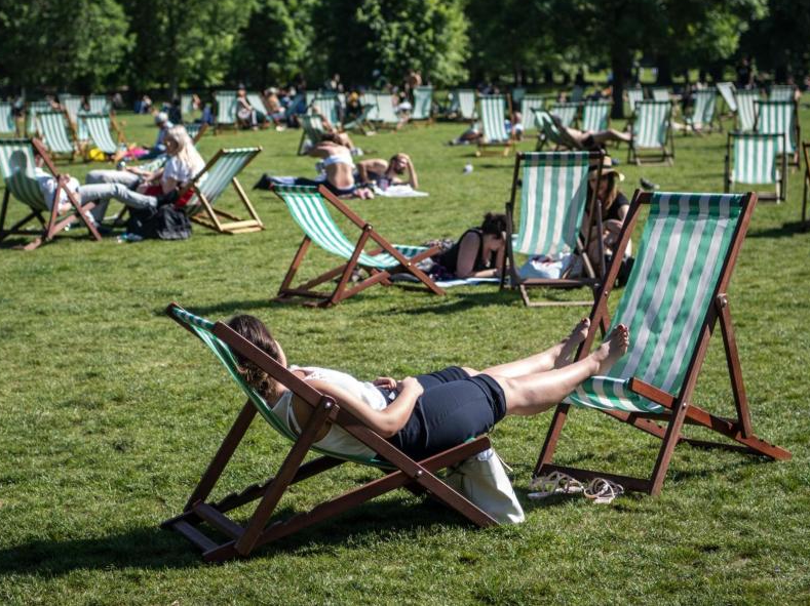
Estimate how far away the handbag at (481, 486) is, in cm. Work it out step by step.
Edge pixels: (477, 453), (513, 524)
True size ≈ 31.1 cm
Size in the image = √((513 - 477)² + (524 - 453)²) = 80 px
Focal length ≈ 1170 px
Distance from the camera = focal length × true size / size in the image = 1170 × 31.1 / 80 = 454.8 cm
